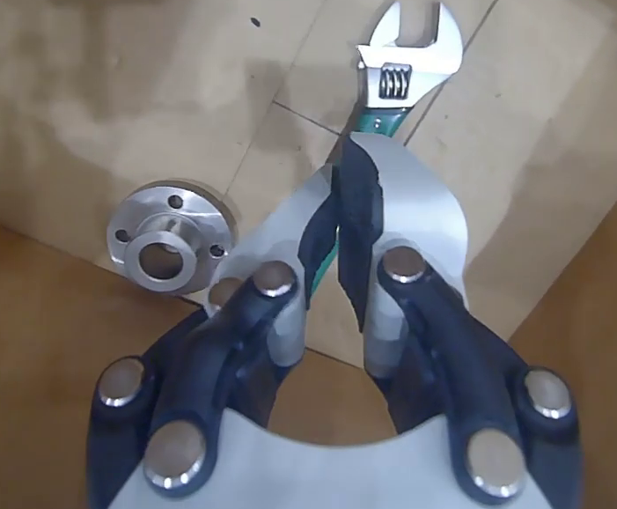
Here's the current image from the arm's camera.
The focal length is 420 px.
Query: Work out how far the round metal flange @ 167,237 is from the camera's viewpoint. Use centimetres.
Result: It's roughly 19.6 centimetres from the lens.
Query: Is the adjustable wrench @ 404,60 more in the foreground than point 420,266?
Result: No
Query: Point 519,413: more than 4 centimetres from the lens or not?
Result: Yes
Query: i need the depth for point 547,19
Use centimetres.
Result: Roughly 16.1 centimetres.
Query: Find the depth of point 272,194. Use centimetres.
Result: The depth is 20.3 centimetres.
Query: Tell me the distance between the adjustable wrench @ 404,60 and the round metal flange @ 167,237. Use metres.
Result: Roughly 0.130 metres.
